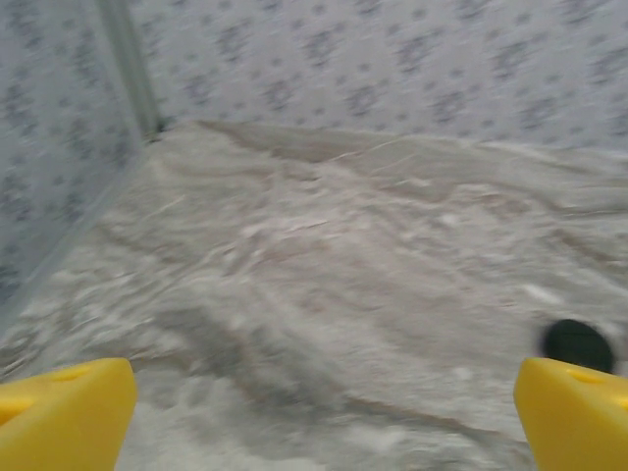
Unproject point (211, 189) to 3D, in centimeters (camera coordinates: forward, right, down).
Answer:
(43.6, -11.4, -5.2)

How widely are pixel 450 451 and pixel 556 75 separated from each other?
475 mm

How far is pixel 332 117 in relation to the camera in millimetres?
561

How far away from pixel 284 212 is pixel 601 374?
1.128 ft

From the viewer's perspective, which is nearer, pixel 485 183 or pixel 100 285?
pixel 100 285

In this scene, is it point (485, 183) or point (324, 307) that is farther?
point (485, 183)

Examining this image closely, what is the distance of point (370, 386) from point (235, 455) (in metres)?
0.101

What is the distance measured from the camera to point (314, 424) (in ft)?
0.834

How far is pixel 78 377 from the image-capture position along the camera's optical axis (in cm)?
8.0

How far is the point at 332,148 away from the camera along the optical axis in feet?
1.639

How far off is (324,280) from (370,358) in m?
0.082

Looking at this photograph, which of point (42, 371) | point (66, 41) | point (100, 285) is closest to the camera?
point (42, 371)

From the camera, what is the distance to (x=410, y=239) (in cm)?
37.9

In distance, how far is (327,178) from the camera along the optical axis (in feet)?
1.488

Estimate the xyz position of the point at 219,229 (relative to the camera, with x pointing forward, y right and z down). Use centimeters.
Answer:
(38.9, -9.4, -0.7)

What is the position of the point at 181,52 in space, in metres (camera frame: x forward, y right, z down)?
(0.537, -0.184, -0.257)

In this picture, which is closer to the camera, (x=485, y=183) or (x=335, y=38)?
(x=485, y=183)

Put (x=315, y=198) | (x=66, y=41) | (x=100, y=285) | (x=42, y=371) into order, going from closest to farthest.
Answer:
(x=42, y=371) → (x=100, y=285) → (x=315, y=198) → (x=66, y=41)

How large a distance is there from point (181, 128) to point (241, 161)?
130 mm

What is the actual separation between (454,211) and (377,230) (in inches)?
3.63

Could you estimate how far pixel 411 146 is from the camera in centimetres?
50.5

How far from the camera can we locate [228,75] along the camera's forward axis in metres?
0.550

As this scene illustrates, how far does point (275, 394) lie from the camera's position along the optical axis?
0.880 ft
